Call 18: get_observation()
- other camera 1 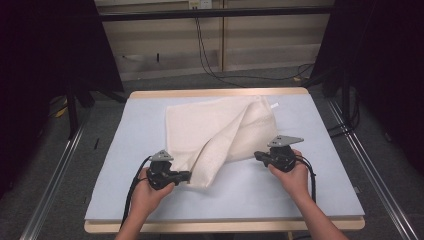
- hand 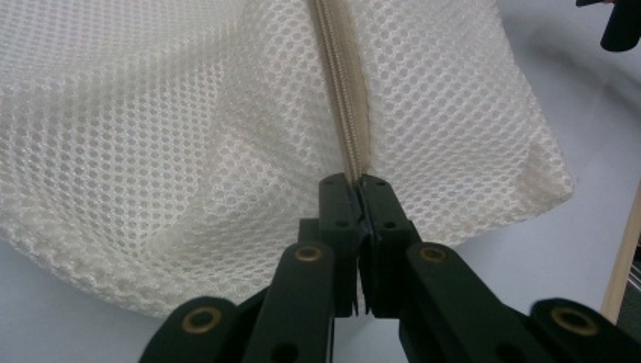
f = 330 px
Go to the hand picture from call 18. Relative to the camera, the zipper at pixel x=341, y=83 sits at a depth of 11.2 centimeters.
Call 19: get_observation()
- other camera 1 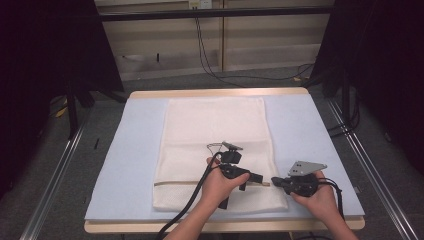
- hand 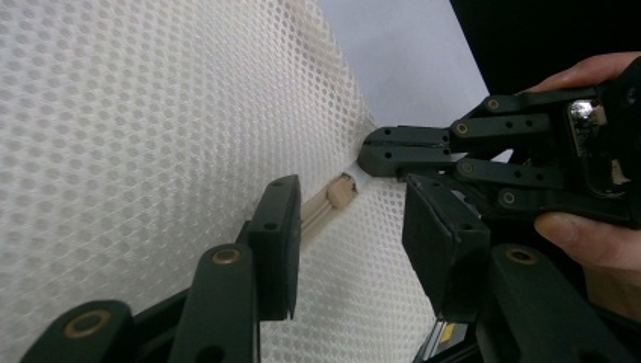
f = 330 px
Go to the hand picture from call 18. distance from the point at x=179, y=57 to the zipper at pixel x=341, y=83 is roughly 10.3 centimeters
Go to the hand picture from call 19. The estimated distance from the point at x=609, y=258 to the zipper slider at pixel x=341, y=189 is 11.9 centimeters.
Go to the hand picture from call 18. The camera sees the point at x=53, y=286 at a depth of 9.3 centimeters.
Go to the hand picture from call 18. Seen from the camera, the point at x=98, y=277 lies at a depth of 9.3 centimeters.
